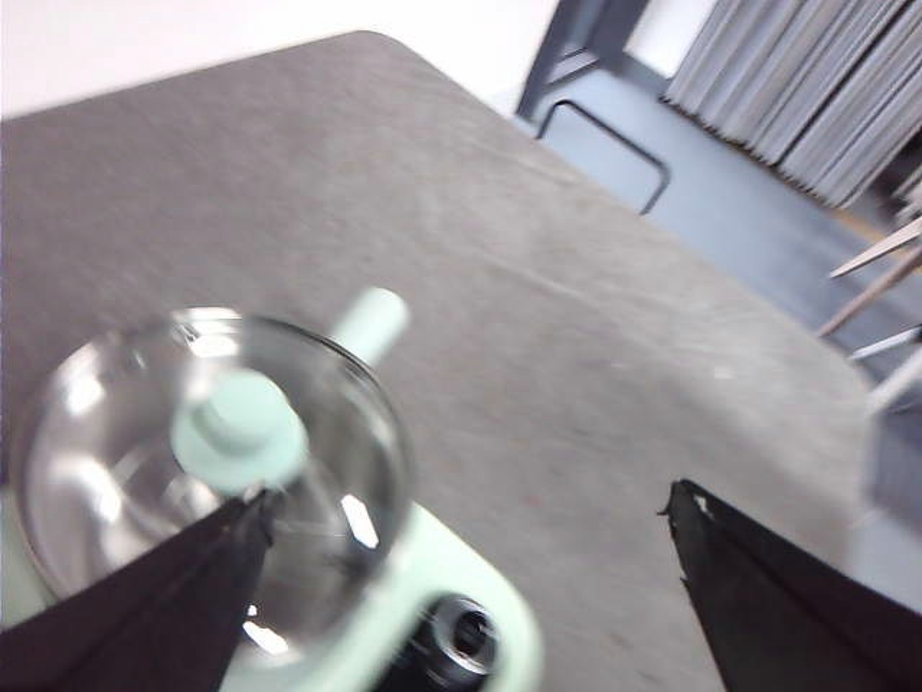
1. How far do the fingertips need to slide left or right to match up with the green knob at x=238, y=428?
The left/right displacement of the green knob at x=238, y=428 relative to the tool tip is 3.5 in to the left.
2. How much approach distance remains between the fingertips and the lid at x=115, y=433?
The axial distance from the jaws to the lid at x=115, y=433 is 5.6 in.
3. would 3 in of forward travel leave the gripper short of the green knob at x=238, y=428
Yep.
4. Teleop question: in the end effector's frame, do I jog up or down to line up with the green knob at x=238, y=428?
For pointing at the green knob at x=238, y=428, the required vertical shift in the tool frame is down.
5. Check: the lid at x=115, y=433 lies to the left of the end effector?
Yep.
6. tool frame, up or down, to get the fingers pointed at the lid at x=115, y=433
In the gripper's own frame, the vertical direction toward the lid at x=115, y=433 is down.
